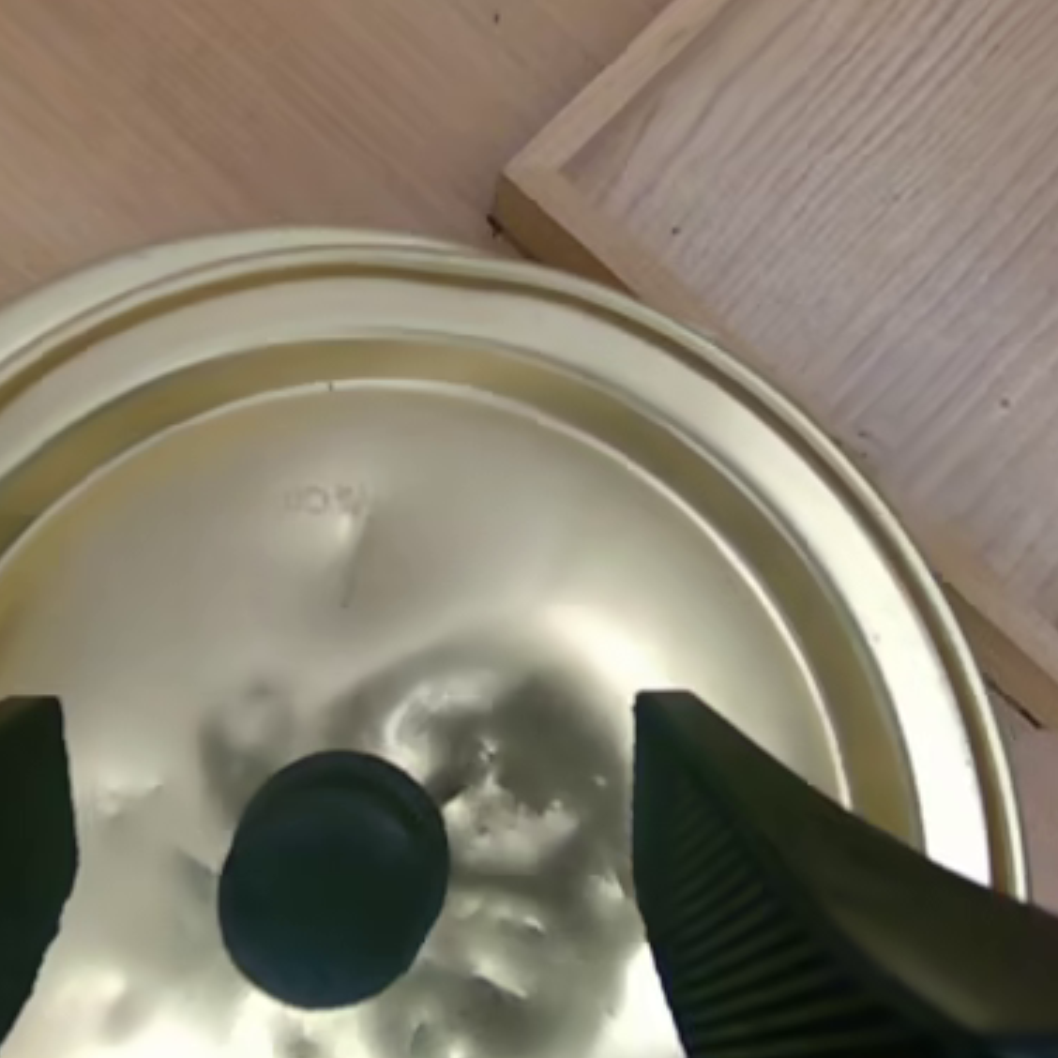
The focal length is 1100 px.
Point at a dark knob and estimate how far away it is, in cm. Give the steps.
Position in the image: (330, 890)
Endpoints: (232, 844), (433, 916)
Span in pixels = √((433 - 232)² + (916 - 844)²) = 214 px
Physical span ≈ 2.3 cm
Depth = focal length · physical span / span in pixels = 1100 · 2.3 / 214 = 11.8 cm
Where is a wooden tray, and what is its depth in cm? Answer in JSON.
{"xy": [974, 144], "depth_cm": 23.7}
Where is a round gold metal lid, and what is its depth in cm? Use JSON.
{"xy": [274, 496], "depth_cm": 15.5}
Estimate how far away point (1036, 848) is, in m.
0.226
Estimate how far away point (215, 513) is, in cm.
15.5
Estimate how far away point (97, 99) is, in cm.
23.4
